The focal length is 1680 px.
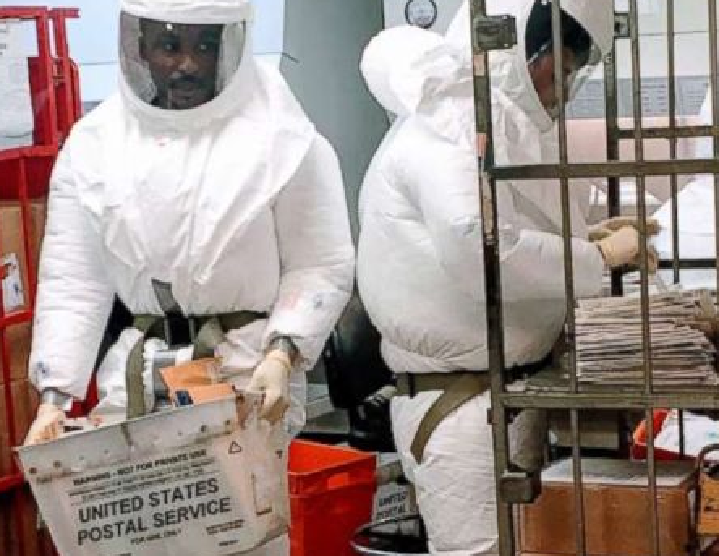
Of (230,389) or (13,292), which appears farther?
(13,292)

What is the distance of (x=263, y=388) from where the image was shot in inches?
117

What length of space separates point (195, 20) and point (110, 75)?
294cm

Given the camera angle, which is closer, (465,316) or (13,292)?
(465,316)

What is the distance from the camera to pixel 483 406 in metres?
2.90

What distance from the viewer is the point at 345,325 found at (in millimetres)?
4344

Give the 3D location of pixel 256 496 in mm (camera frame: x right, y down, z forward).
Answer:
(-175, 373, 2852)

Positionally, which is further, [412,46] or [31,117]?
[31,117]

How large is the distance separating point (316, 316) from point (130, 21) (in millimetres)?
625

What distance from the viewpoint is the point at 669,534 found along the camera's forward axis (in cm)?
262

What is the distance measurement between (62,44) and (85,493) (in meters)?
1.57

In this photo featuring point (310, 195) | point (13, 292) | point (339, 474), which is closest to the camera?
point (310, 195)

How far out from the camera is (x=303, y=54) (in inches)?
217

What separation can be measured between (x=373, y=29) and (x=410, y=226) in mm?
3139

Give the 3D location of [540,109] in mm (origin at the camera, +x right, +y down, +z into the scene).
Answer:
(307, -286, 2901)

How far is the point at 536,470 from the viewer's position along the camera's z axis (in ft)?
8.96

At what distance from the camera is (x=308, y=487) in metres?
4.49

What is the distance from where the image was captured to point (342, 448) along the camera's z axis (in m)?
4.83

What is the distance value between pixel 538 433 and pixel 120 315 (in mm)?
922

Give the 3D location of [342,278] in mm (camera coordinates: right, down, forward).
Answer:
(-32, 0, 3151)

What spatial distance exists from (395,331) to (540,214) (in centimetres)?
32

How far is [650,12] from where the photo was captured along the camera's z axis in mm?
5008

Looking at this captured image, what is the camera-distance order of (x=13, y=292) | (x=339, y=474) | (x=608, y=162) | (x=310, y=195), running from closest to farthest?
(x=608, y=162)
(x=310, y=195)
(x=13, y=292)
(x=339, y=474)
